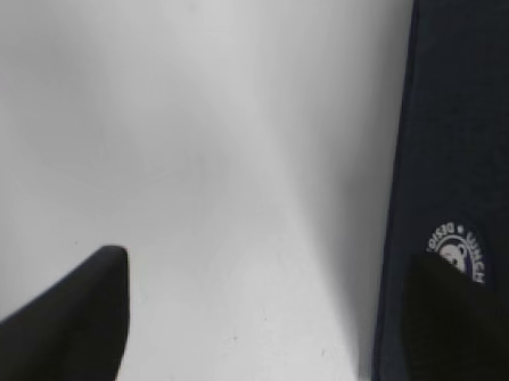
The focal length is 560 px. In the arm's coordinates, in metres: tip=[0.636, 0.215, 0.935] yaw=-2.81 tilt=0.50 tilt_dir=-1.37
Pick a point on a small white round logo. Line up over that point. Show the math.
Small white round logo: at (453, 241)
Going straight down, the gripper lands at: (240, 238)
Error right in the image ≈ 0.085 m
Error up in the image ≈ 0.005 m
Image right, in the arm's axes = (cos(yaw), sin(yaw)) = (cos(-2.81), sin(-2.81)) = (-0.946, -0.326)
Image up, in the arm's axes = (-sin(yaw), cos(yaw)) = (0.326, -0.946)
Move = error right × image right + error up × image up = 0.085 × (-0.946, -0.326) + 0.005 × (0.326, -0.946) = (-0.079, -0.032) m
Goal = tip + move = (0.636, 0.215) + (-0.079, -0.032) = (0.557, 0.183) m
Length of the move = √((-0.079)² + (-0.032)²) = 0.085 m
Lined up before the move (within 0.02 m)? 0.085 ≥ 0.02, so no
